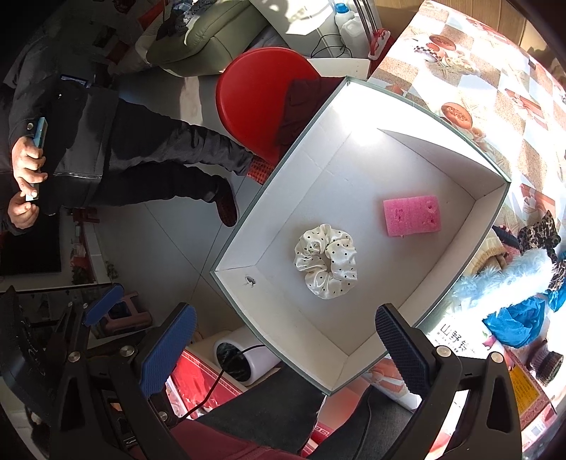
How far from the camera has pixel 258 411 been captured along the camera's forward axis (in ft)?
0.880

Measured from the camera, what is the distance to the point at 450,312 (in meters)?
0.168

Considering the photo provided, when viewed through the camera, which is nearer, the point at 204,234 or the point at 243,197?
the point at 243,197

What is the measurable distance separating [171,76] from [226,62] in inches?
46.97

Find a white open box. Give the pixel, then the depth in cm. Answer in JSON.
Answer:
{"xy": [283, 184], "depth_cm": 24.3}

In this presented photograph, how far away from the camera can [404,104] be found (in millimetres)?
162

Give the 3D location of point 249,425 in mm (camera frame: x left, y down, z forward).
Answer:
(53, 270, 234)

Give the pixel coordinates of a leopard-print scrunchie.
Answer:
(541,230)

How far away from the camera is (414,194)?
0.237 m

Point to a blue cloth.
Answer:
(513,322)

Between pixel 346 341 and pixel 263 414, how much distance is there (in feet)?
0.590

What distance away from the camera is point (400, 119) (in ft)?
0.636

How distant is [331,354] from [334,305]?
6.6 centimetres

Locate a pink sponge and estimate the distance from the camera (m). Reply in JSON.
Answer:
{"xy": [412, 216], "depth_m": 0.223}

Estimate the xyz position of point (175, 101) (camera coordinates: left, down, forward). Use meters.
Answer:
(0.918, -1.176, 1.386)

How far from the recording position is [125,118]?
1.246ft

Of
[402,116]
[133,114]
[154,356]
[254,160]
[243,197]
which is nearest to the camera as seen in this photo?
[154,356]

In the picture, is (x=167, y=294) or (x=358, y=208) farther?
(x=167, y=294)

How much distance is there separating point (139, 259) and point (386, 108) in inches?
77.24

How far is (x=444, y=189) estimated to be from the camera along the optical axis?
218 mm

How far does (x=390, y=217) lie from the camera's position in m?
0.235
